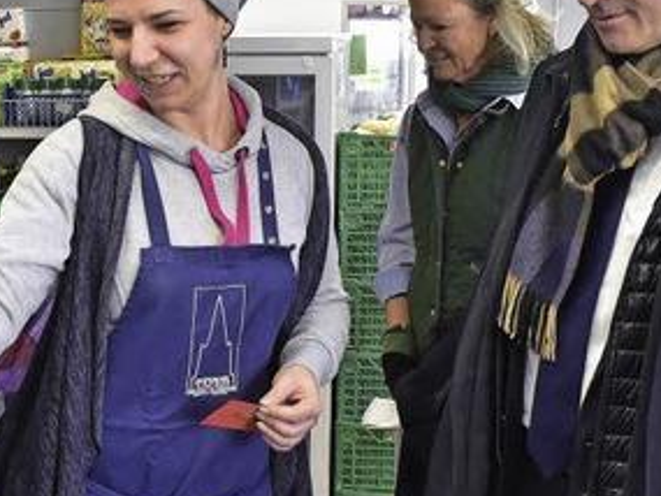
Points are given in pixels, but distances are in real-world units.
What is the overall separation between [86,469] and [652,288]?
0.86 meters

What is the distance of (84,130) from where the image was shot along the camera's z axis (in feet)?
5.52

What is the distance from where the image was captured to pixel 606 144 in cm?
165

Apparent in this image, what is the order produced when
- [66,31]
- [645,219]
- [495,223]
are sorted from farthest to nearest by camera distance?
[66,31]
[495,223]
[645,219]

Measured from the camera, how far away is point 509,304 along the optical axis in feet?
5.93

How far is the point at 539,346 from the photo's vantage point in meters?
1.76

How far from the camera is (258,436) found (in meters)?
1.87

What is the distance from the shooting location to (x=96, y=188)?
1645 millimetres

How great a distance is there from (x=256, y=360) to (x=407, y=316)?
0.84 metres

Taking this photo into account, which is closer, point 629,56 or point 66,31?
point 629,56

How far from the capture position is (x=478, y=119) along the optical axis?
2384mm

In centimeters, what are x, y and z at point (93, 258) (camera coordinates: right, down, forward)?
(-35, 2, 164)

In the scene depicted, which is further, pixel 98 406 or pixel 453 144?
pixel 453 144

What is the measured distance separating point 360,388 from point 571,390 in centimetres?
221

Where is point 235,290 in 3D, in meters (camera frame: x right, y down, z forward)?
(-0.15, 0.07, 1.76)

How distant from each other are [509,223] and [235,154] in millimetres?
463

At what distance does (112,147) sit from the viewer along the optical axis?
1.67 m

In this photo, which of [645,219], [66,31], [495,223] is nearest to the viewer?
[645,219]

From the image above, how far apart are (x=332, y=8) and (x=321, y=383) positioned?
3.27 meters

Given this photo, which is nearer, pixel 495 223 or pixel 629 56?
pixel 629 56

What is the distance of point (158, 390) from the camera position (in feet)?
5.70

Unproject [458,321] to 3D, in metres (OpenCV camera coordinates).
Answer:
(0.27, 0.15, 2.42)

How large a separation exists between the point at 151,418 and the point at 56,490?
181mm
